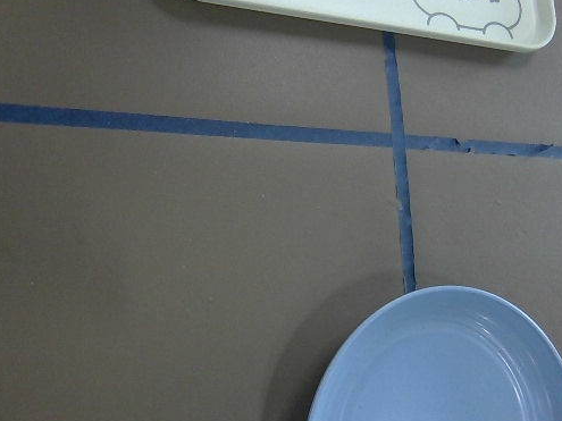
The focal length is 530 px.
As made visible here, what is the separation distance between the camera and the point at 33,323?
264 millimetres

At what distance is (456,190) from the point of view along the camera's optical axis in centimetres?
36.4

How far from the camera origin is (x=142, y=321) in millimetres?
281

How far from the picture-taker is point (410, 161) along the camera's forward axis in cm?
35.5

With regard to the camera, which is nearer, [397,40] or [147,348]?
[147,348]

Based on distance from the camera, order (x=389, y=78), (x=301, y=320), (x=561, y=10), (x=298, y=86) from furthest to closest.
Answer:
(x=561, y=10) > (x=389, y=78) > (x=298, y=86) > (x=301, y=320)

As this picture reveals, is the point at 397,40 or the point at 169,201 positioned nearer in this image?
the point at 169,201

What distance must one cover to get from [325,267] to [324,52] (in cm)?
14.0

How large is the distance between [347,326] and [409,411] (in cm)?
6.5

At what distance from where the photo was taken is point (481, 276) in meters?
0.358

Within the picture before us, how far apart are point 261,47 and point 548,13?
0.794ft

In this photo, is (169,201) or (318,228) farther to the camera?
(318,228)

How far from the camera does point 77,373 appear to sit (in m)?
0.266

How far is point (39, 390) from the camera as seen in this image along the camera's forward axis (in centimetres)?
25.9

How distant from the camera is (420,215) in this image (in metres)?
0.351

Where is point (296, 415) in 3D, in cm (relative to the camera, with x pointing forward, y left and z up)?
(29.8, -0.9, -11.8)

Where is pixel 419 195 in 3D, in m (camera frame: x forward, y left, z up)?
(0.353, -0.093, 0.010)

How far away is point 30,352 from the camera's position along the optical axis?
261 millimetres

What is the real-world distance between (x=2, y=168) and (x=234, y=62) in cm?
14.1

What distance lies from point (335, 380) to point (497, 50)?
277 mm

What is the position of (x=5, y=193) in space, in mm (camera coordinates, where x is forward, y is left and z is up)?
(271, 138, 8)

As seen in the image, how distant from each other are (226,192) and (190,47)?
8.9 cm

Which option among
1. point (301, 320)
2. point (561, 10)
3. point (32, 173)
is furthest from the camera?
point (561, 10)
